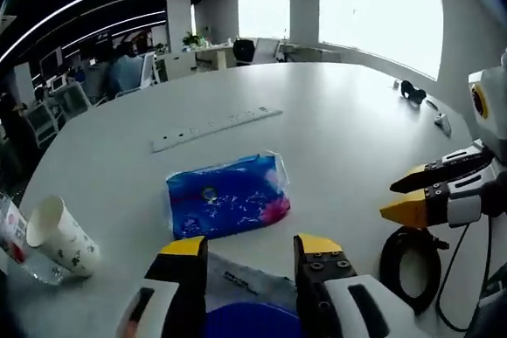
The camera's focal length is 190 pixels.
Q1. Give the 3D distance separating the blue plastic packet located at <236, 197> and the white power strip located at <171, 139>. In m, please.
A1. 0.201 m

Q2. how long is the thing, the blue plastic packet
In m, please.
A2. 0.132 m

Q3. What's the camera's distance to the blue plastic packet, in m?
A3. 0.206 m

